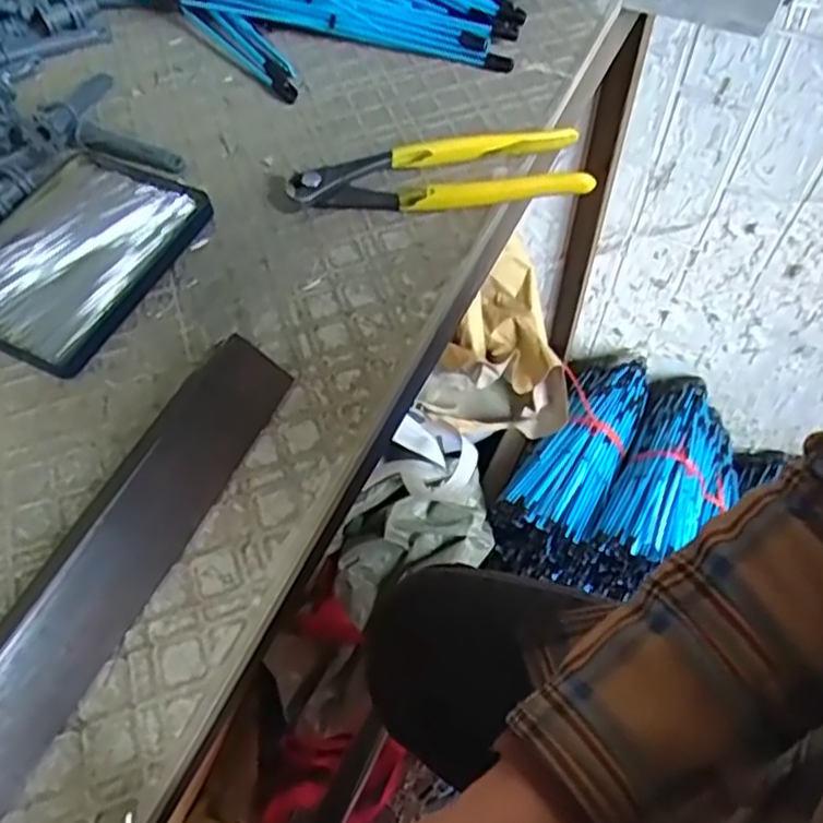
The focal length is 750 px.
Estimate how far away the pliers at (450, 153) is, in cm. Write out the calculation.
Edges: (290, 176), (577, 139)
Physical size across the view ≈ 16.3 cm
Size in pixels = sqrt((577 - 290)^2 + (176 - 139)^2) = 289 px
Distance from the camera = focal length * physical size / size in pixels = 750 * 16.3 / 289 = 42.3 cm
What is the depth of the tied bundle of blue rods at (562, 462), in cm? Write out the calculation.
Edges: (614, 359), (519, 573)
Physical size across the view ≈ 32.7 cm
Size in pixels = sqrt((614 - 519)^2 + (573 - 359)^2) = 234 px
Distance from the camera = focal length * physical size / size in pixels = 750 * 32.7 / 234 = 104.8 cm
